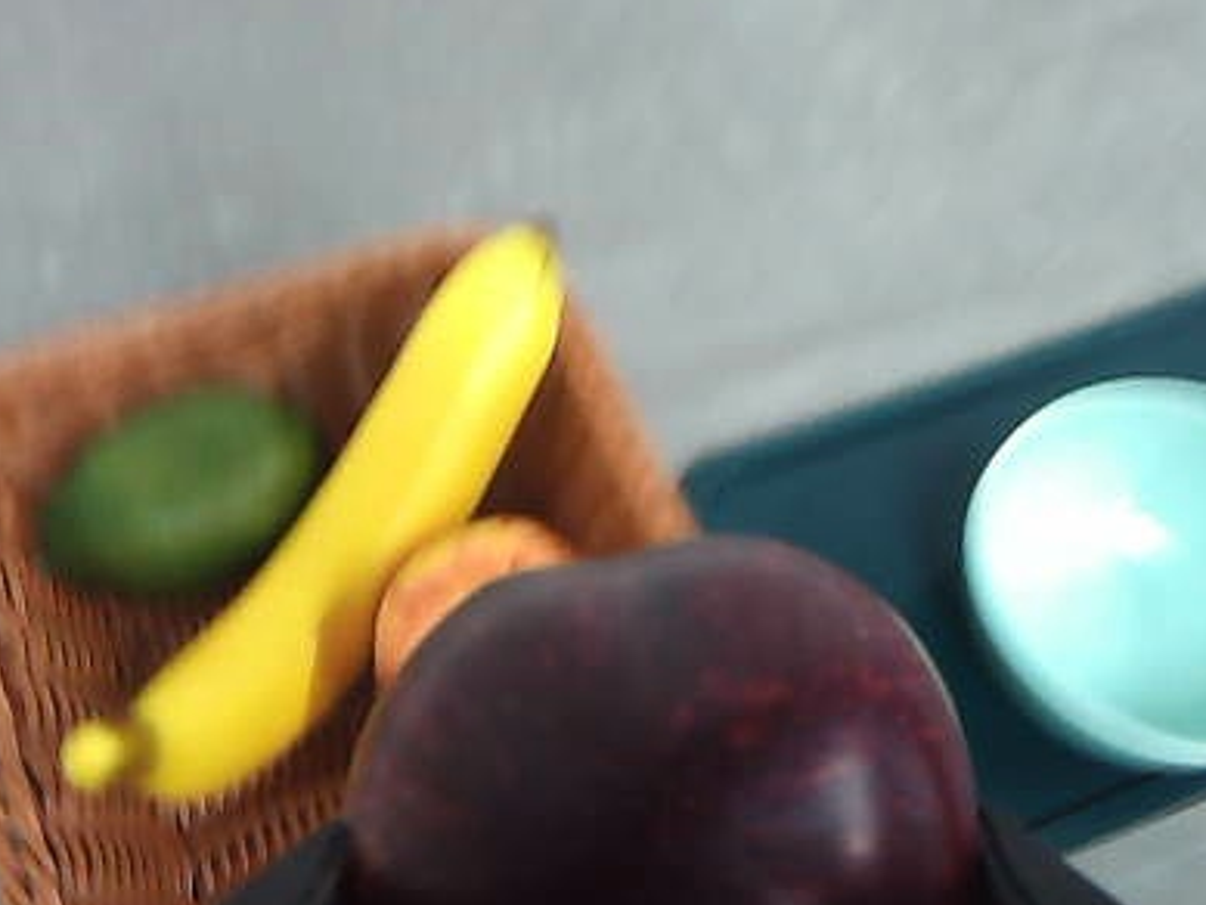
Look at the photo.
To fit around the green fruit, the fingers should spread 6 cm.
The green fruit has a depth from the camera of 39 cm.
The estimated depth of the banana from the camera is 39 cm.
